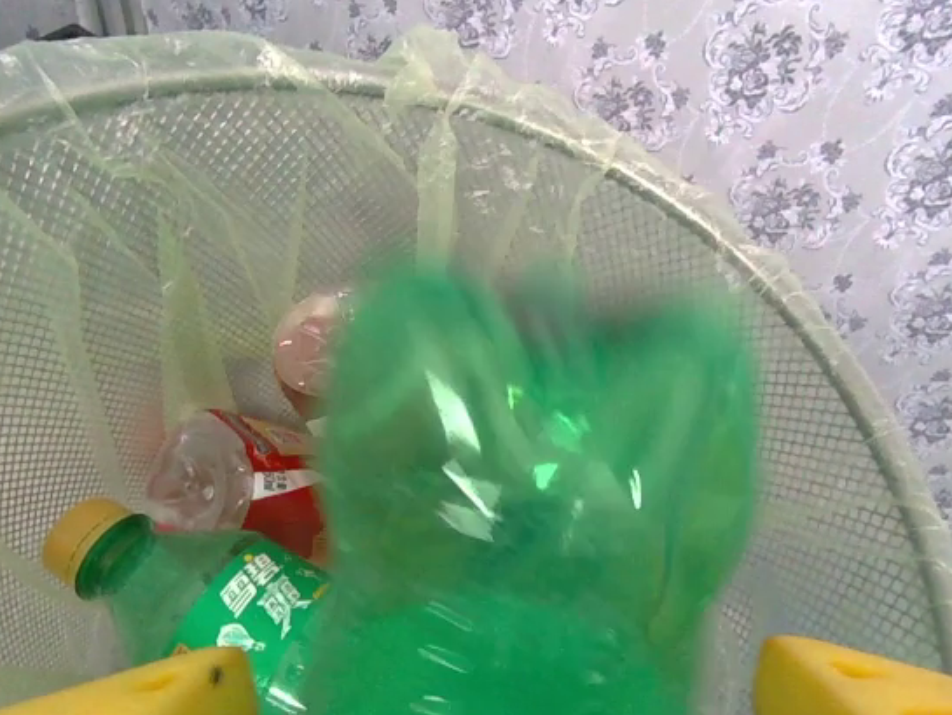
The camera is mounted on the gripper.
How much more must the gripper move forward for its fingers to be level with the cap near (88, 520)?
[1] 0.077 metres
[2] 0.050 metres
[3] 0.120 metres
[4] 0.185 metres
3
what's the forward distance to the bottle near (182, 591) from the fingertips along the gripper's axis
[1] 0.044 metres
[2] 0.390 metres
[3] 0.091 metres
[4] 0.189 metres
3
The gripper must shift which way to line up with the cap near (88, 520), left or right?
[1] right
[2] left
2
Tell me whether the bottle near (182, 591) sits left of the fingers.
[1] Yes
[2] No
1
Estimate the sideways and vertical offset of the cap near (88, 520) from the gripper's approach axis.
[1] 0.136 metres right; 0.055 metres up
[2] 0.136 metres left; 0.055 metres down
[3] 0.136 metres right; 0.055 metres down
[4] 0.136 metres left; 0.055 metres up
2
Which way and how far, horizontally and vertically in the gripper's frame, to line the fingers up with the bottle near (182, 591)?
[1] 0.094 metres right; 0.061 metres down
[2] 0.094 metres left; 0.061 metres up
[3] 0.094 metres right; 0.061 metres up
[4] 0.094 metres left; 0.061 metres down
4
